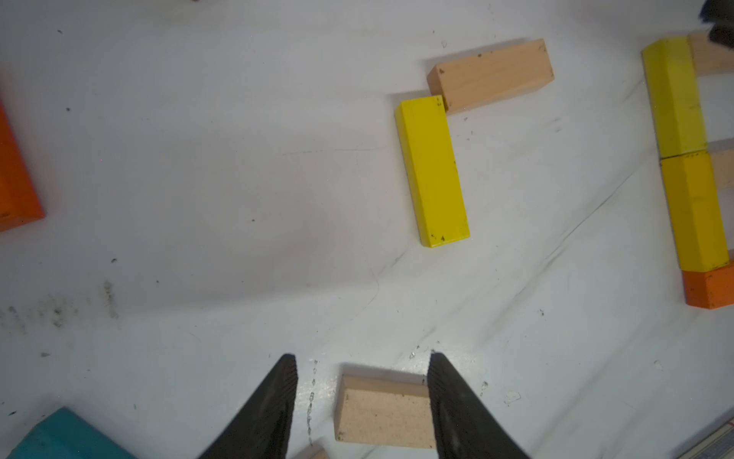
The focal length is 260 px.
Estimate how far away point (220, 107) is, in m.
0.156
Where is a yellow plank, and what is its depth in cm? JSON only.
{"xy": [666, 56], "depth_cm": 20.3}
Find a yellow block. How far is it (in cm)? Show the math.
Location: (419, 113)
Edge pixels: (407, 176), (456, 166)
Size in pixels = sqrt((456 - 407)^2 + (176 - 166)^2) = 50 px
Physical size: about 3.2 cm
Depth = focal length * physical size / size in pixels = 260 * 3.2 / 50 = 16.6 cm
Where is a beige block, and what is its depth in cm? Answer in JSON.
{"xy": [383, 410], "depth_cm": 15.5}
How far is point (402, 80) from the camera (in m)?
0.176
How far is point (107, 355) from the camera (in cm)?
14.1
